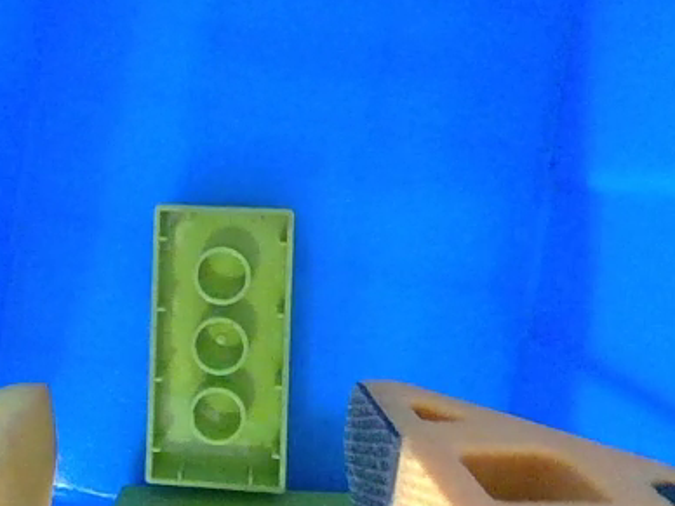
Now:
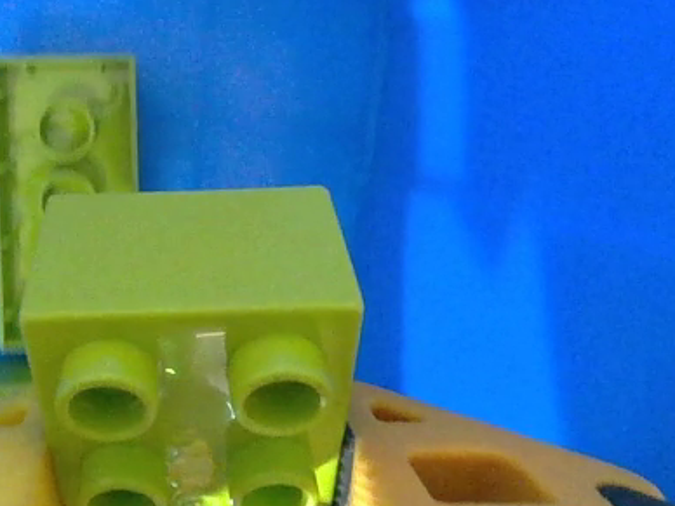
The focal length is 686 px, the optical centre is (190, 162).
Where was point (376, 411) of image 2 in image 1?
on the gripper
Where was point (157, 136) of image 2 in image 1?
[310, 281]
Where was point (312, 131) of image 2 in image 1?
[470, 284]
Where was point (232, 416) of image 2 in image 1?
out of view
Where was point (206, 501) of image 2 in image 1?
out of view
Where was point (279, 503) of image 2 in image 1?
out of view
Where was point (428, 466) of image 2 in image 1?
on the gripper
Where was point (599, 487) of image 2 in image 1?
on the gripper
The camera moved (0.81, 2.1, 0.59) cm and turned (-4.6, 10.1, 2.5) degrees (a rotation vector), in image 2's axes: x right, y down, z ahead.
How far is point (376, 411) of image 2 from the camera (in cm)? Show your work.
In image 1: it moves with the camera, so can't triangulate
Depth by eye ≈ 8.1 cm
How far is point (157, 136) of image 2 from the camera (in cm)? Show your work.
In image 1: (310, 281)
Lens distortion: small
Corrected for the turn = (310, 281) rotated by (4.6, -10.1, -2.5) degrees = (191, 221)
Disparity in y = 221 - 136 = 85 px
Pixels from centre = 221 - 162 = 59 px
Depth = (focal length × move down - pixels from centre × move ahead) / disparity = (686 × 2.1 - 59 × 0.59) / 85 = (1440.6 - 34.81) / 85 = 1405.79 / 85 = 16.5 cm
